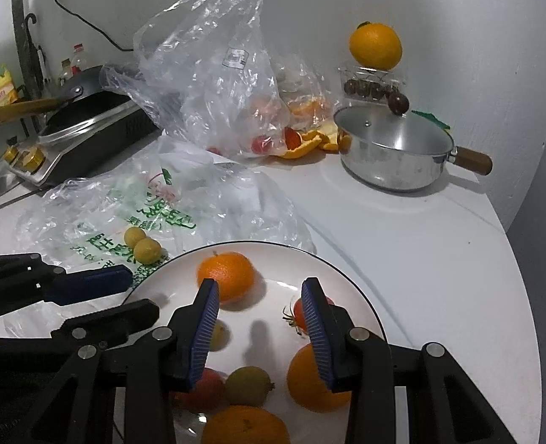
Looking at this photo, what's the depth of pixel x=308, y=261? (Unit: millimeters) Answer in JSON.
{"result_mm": 187}
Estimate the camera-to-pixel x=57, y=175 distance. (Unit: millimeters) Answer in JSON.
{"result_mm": 287}
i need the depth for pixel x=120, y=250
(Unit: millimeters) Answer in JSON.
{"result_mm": 241}
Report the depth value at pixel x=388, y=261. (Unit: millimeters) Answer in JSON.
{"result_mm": 223}
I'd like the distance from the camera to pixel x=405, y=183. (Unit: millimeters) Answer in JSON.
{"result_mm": 279}
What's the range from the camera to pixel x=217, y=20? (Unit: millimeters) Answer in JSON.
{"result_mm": 267}
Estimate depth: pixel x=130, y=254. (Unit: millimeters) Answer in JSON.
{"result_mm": 237}
